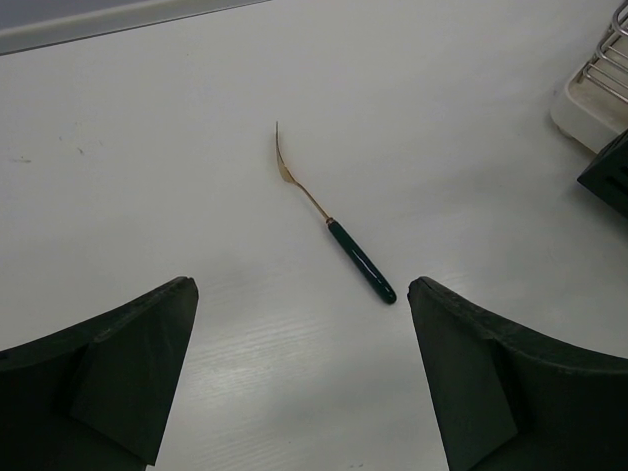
[request] Any idea how far pixel [385, 414] is from pixel [436, 113]? Use centimetres. Format: JSON
[reply] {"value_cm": 27.3}
[request] Any idea how far pixel [586, 158] is from pixel [566, 24]? Use centimetres. Format: JSON
[reply] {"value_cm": 16.0}
[request] Any idea how far pixel [527, 136] is from pixel [385, 127]? Use centimetres. Format: JSON
[reply] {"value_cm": 13.4}
[request] What depth would a depth sensor at the camera report for pixel [527, 136]? Use centimetres. Format: JSON
[reply] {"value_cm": 36.5}
